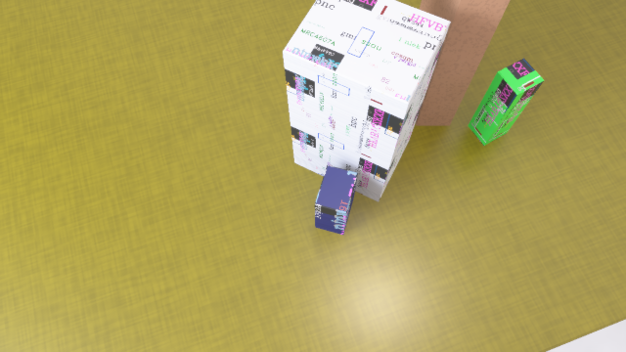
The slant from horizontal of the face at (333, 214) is 89 degrees.
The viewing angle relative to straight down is 23 degrees.
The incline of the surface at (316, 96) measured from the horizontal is 90 degrees.
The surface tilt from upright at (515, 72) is 90 degrees.
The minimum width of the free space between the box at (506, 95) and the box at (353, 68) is 2 in.
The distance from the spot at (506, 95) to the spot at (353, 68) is 6 in.
